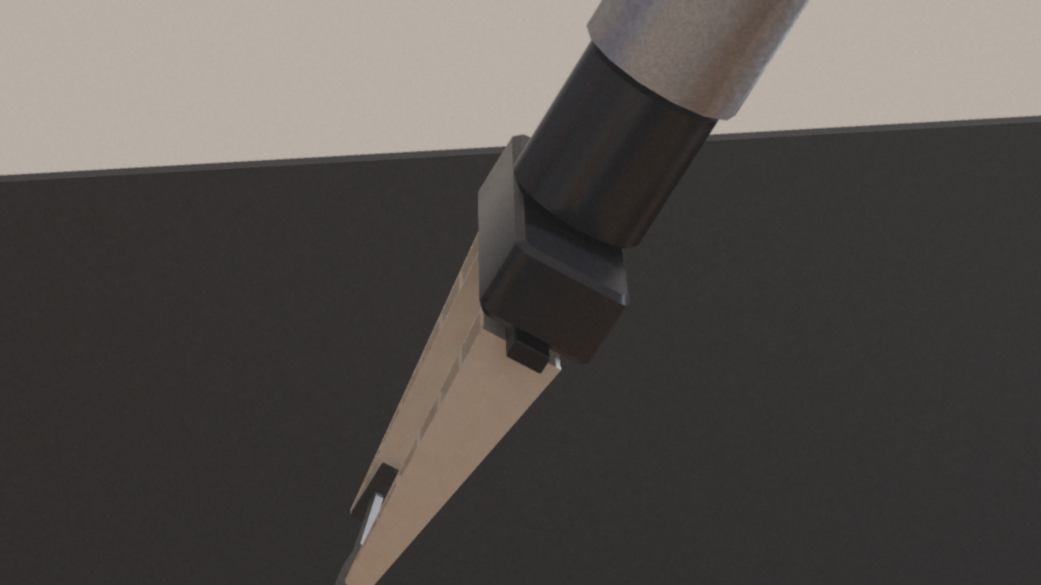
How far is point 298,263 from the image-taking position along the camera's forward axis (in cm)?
140.8

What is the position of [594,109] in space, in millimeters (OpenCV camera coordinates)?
(22, -53, 927)

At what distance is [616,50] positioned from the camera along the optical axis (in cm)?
91.9

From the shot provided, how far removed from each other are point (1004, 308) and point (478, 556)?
0.276 metres

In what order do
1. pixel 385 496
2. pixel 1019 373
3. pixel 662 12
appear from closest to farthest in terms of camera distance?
1. pixel 662 12
2. pixel 385 496
3. pixel 1019 373

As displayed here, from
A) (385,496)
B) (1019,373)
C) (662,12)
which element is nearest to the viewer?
(662,12)

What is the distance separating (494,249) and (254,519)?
0.513 m

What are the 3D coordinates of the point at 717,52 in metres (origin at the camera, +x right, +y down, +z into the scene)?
(0.057, -0.069, 0.913)

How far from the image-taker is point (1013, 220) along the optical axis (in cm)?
149.3

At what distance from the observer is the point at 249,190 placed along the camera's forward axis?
4.580 feet

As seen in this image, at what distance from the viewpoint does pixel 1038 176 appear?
149.2cm

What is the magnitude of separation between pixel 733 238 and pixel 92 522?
1.043 feet

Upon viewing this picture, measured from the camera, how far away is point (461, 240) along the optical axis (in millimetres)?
1425

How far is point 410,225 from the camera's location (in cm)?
141.8

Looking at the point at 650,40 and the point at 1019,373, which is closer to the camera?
the point at 650,40

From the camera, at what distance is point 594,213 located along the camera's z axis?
0.934m

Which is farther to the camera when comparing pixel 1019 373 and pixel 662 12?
pixel 1019 373

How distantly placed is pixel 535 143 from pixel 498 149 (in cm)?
49.2

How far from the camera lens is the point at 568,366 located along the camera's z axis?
1449 millimetres

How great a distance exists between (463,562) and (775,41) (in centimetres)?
57.4

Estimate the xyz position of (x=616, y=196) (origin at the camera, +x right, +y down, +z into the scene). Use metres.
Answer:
(0.028, -0.028, 0.933)

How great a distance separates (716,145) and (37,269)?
0.312m

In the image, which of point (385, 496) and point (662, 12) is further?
point (385, 496)
